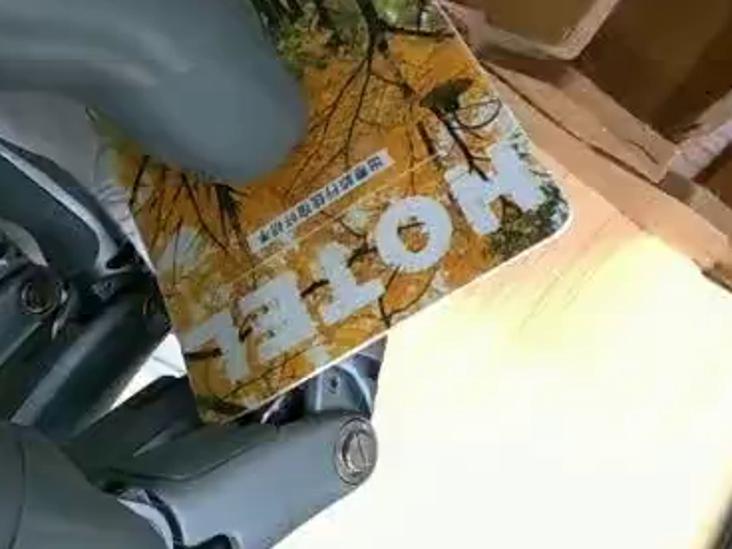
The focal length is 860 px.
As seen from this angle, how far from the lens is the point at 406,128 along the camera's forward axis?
0.117 metres

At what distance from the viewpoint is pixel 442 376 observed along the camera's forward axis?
251 mm

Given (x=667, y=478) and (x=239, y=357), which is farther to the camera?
(x=667, y=478)

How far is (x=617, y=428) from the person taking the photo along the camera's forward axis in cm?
30.0

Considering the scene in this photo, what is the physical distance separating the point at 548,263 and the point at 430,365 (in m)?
0.044

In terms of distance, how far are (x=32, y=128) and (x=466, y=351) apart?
0.138 meters

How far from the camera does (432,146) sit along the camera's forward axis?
115 millimetres

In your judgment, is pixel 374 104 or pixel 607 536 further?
pixel 607 536

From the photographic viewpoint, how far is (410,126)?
0.117 m

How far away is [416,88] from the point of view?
117 mm

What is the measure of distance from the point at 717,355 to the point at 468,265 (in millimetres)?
223

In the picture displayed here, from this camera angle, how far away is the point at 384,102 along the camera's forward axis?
0.388ft

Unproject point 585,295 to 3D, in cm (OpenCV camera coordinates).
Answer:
(6.4, 0.6, 26.2)

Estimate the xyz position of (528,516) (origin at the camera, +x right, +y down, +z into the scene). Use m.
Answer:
(0.054, 0.083, 0.301)

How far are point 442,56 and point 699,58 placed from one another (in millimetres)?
91

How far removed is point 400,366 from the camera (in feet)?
0.793
